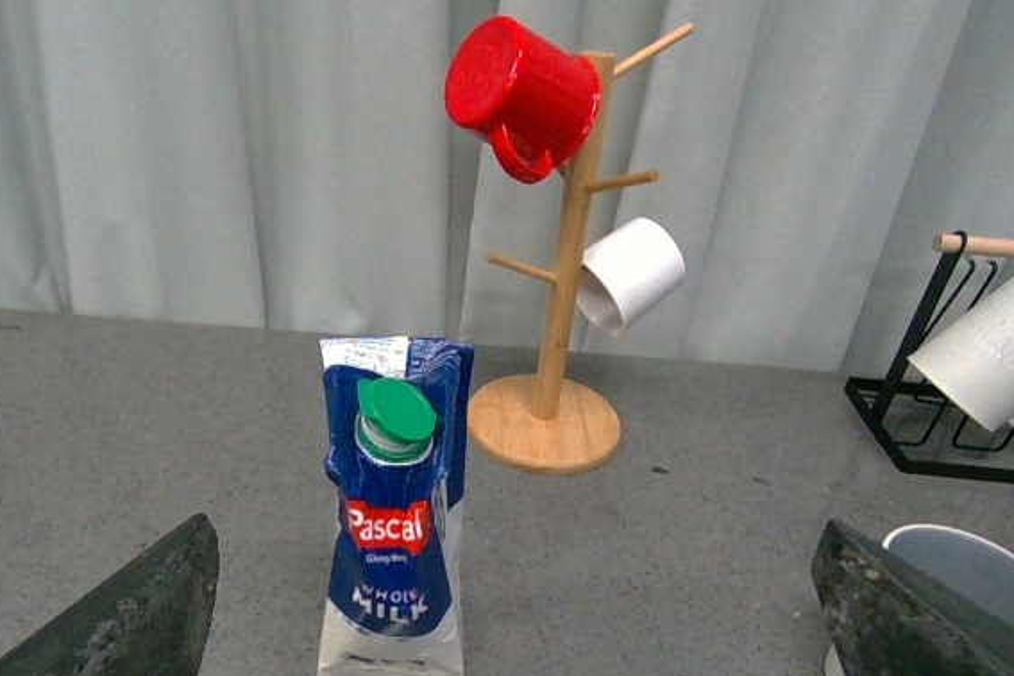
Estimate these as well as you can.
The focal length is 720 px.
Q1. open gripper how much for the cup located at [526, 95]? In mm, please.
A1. 66 mm or so.

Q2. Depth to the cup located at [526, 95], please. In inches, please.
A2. It's 15.9 in away.

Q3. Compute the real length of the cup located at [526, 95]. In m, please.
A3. It's about 0.092 m long.

